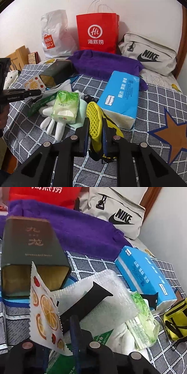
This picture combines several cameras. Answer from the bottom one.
Q: the camera and the dark green tin seen at column 31, row 255 less than 6.9 cm apart?
A: no
Q: Estimate how far from the lens the point at column 78, row 252 is. Roughly is fine.
A: Around 29 cm.
Q: Does the point at column 130, row 215 sit beyond the 80 cm mark from the camera?
A: no
Q: Estimate the true distance between the dark green tin seen at column 31, row 255 and the point at column 130, row 215. Roughly is fine.
A: Best guess: 52 cm.
